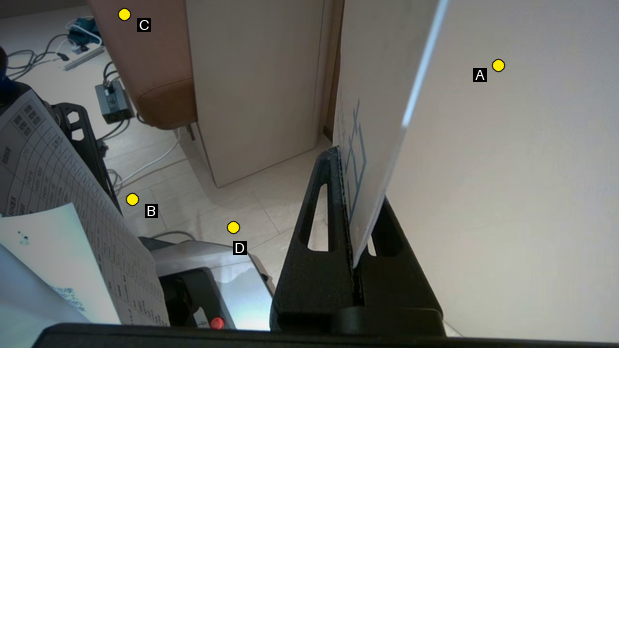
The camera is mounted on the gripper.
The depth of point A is 396 mm.
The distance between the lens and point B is 1086 mm.
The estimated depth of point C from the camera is 978 mm.
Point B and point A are 1123 mm apart.
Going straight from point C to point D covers 756 mm.
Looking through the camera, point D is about 1021 mm away.
